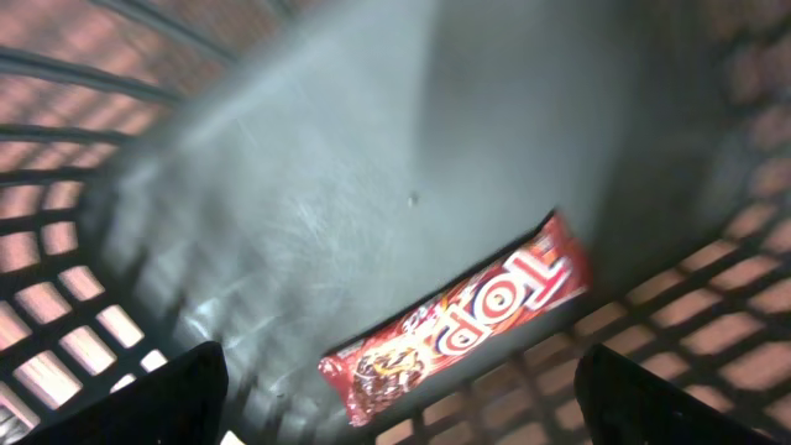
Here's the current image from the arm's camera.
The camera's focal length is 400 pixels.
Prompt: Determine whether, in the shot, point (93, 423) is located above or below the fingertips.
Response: Below.

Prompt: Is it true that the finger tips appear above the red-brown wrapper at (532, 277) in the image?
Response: No.

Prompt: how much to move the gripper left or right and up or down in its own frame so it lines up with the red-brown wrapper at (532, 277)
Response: Right 7.8 centimeters and down 5.8 centimeters.

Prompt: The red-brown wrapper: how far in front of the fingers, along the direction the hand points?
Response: 12.4 centimeters.

